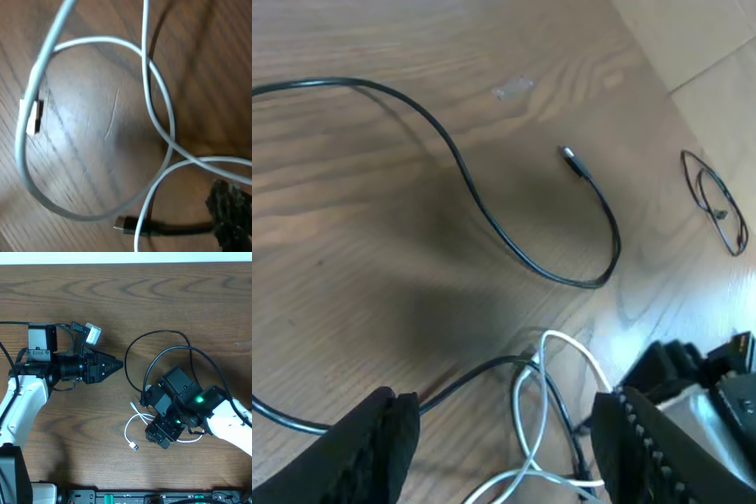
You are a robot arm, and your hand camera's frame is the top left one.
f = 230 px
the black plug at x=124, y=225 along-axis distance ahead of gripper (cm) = 5.0
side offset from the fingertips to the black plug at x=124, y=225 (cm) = 2.0 to the right
